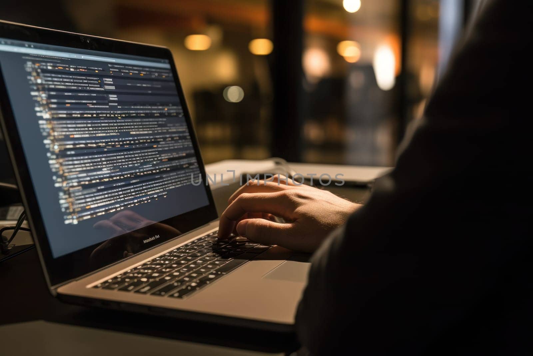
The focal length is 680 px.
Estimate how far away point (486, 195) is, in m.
0.542
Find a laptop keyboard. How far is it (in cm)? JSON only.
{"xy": [185, 268], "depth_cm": 76.1}
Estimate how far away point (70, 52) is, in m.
0.795
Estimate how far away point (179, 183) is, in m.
0.928
